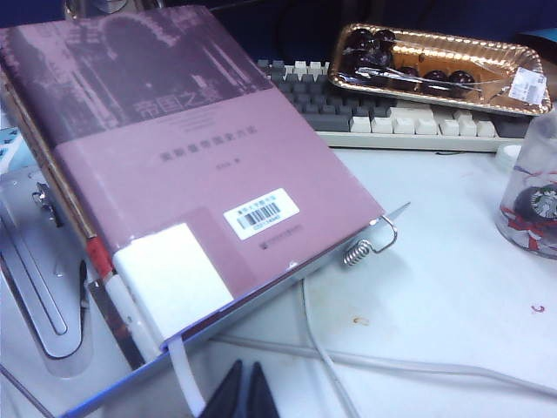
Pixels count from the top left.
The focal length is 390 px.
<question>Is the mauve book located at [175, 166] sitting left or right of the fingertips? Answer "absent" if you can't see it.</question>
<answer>left</answer>
